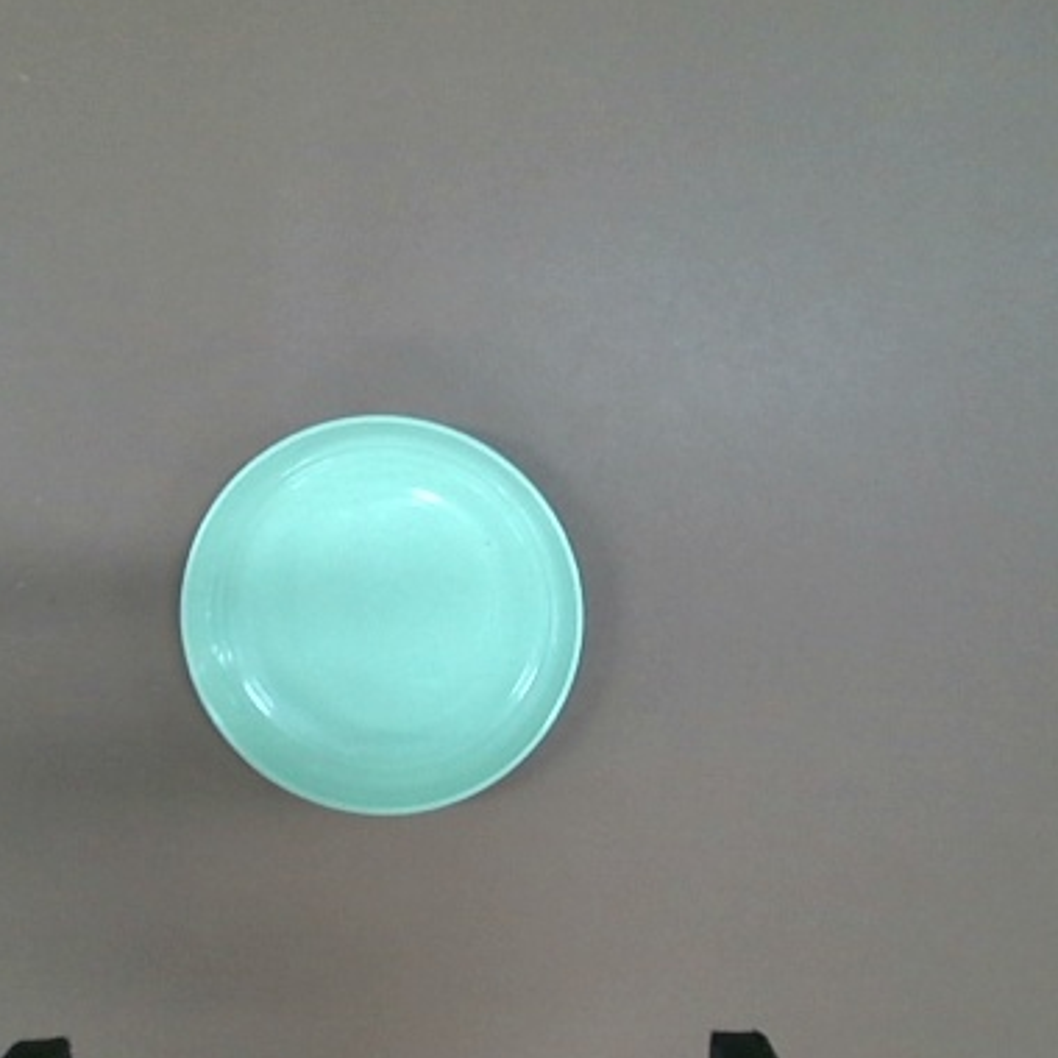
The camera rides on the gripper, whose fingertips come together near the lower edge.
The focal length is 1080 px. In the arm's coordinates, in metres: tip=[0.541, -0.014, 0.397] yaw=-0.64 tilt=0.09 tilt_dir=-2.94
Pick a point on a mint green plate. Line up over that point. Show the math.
Mint green plate: pixel (380, 613)
Where the gripper would land: (479, 637)
Offset right in the picture ≈ -0.051 m
Offset up in the picture ≈ 0.012 m
Picture right, in the arm's axes = (cos(yaw), sin(yaw)) = (cos(-0.64), sin(-0.64)) = (0.802, -0.597)
Picture up, in the arm's axes = (-sin(yaw), cos(yaw)) = (0.597, 0.802)
Move = offset right × picture right + offset up × picture up = -0.051 × (0.802, -0.597) + 0.012 × (0.597, 0.802) = (-0.034, 0.040) m
Target = tip + move = (0.541, -0.014) + (-0.034, 0.040) = (0.507, 0.026) m
Distance to move = √((-0.034)² + 0.040²) = 0.052 m
Lined up before the move (within 0.02 m)? 0.052 ≥ 0.02, so no
